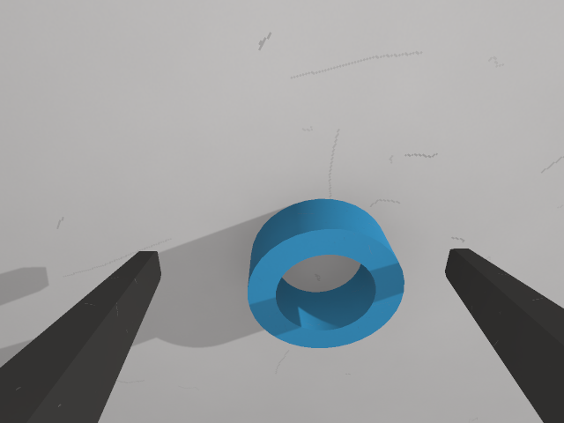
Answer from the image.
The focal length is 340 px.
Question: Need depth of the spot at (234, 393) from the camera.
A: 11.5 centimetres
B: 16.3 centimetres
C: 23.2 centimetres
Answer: B

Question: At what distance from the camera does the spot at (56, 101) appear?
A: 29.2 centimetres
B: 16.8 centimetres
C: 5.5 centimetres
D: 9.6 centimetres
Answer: D

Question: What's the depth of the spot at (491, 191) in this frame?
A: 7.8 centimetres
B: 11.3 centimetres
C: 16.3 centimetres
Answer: B

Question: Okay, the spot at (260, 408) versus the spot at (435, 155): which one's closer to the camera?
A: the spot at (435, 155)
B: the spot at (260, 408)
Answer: A

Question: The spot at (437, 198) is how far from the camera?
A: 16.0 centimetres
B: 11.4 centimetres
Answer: B

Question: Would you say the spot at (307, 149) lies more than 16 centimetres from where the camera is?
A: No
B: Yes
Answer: A

